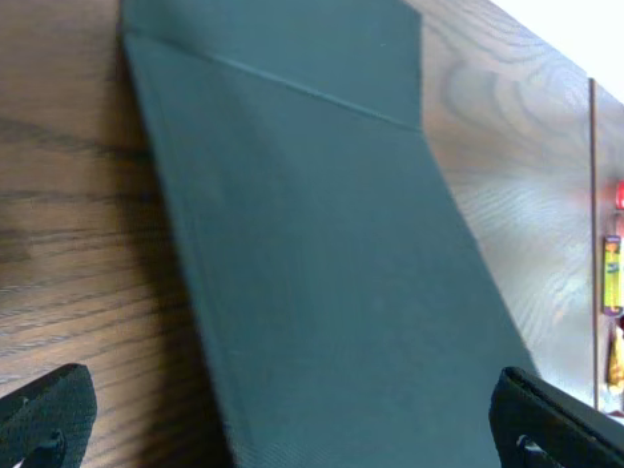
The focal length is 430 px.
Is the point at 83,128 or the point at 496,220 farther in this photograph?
the point at 496,220

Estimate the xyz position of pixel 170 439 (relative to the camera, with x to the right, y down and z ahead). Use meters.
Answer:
(-0.051, 0.074, 0.151)

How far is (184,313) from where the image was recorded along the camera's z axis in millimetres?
155

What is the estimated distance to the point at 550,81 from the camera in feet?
1.746

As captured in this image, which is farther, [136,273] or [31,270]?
[136,273]

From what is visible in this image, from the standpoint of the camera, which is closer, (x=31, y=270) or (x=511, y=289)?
(x=31, y=270)

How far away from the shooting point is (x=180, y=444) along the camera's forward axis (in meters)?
0.154

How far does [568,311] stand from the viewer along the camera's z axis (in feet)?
2.025

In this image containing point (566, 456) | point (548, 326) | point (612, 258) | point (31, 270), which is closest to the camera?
point (566, 456)

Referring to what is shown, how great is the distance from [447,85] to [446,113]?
21 mm

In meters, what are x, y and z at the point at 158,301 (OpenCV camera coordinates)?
(-0.054, 0.023, 0.148)

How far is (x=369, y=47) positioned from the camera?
24.1 cm

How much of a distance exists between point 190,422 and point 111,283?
0.062 m

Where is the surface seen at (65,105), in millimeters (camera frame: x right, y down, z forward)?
(-74, -39, 125)

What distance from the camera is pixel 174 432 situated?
0.153 metres

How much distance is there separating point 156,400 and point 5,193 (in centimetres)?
8.3

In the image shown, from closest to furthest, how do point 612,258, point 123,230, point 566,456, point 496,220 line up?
1. point 566,456
2. point 123,230
3. point 496,220
4. point 612,258

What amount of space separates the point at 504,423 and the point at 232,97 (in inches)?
5.41

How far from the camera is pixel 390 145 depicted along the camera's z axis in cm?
25.1

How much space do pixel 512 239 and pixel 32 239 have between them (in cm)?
41.7

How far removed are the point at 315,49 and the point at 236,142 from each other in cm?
7.6

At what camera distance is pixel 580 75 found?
664 millimetres

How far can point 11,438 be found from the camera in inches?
2.72
